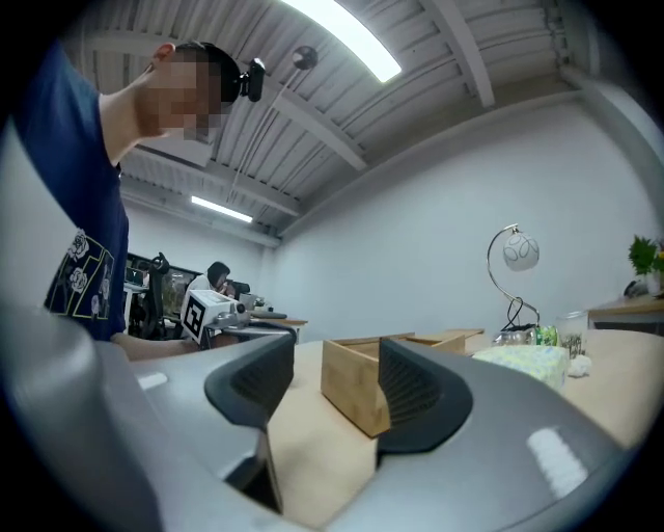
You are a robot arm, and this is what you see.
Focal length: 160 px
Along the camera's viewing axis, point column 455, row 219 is 106 cm out.
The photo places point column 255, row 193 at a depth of 245 cm.
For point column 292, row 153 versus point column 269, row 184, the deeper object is point column 269, row 184.
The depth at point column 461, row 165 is 104 cm.
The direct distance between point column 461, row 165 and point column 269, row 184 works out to 289 cm.
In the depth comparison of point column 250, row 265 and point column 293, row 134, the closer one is point column 293, row 134.
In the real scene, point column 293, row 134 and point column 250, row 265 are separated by 310 cm, point to point.
